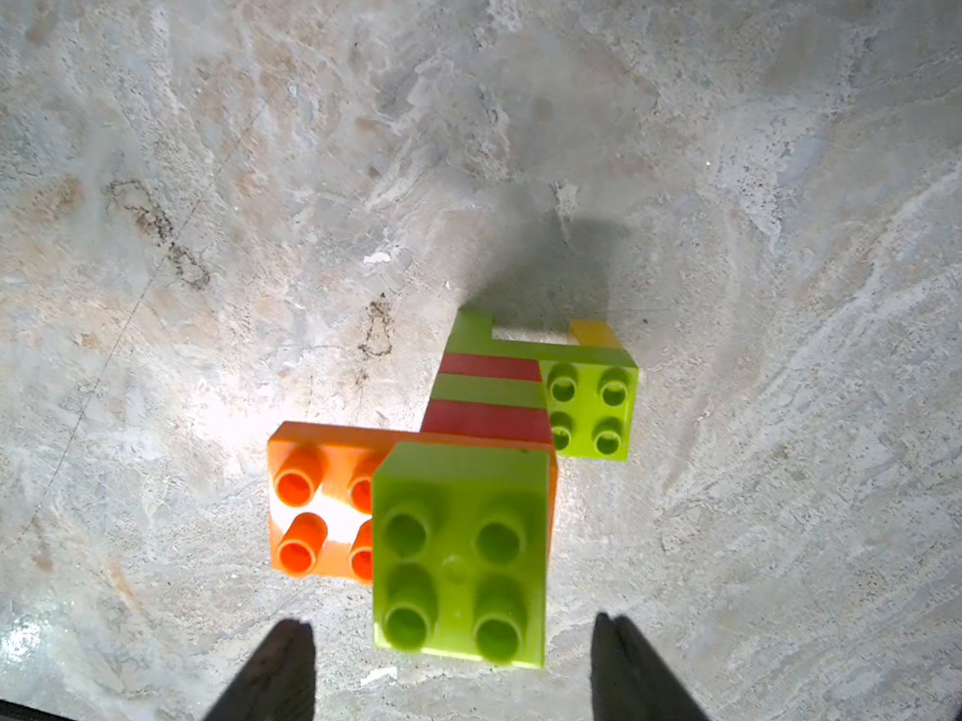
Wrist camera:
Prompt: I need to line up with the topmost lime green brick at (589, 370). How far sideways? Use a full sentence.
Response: To line the gripper up with the topmost lime green brick at (589, 370), it needs to move 0.047 metres to the right.

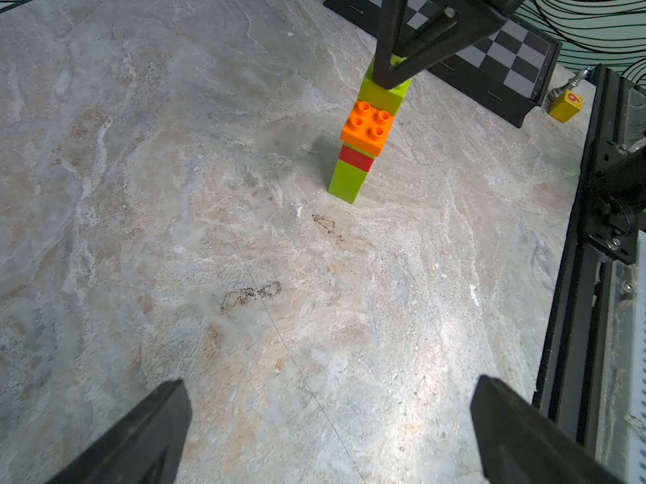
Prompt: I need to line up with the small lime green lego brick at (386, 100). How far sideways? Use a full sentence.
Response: To line the gripper up with the small lime green lego brick at (386, 100), it needs to move 0.045 metres to the right.

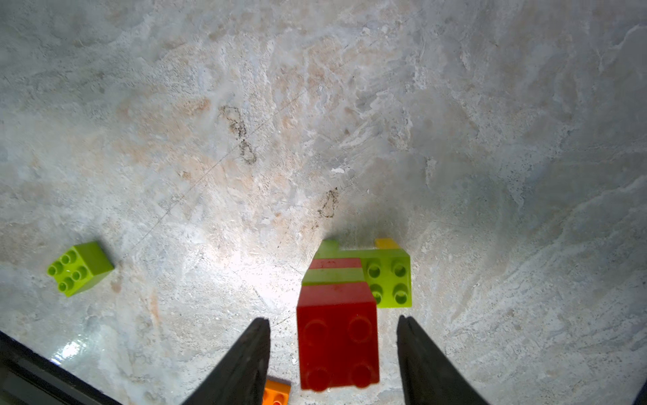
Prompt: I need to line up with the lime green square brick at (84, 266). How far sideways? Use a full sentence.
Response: To line the gripper up with the lime green square brick at (84, 266), it needs to move 0.219 metres to the left.

